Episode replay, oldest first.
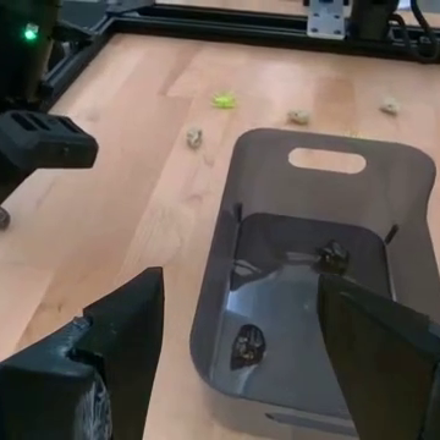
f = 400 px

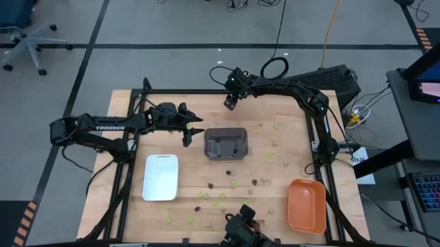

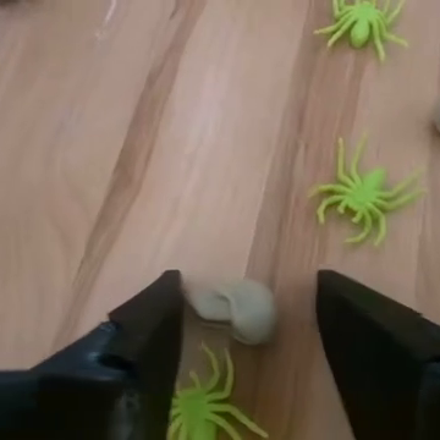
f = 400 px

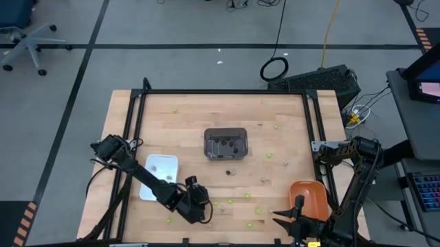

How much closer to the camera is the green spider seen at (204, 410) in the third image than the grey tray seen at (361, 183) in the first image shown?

21.0cm.

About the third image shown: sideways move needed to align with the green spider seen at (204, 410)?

Left: 1.0cm.

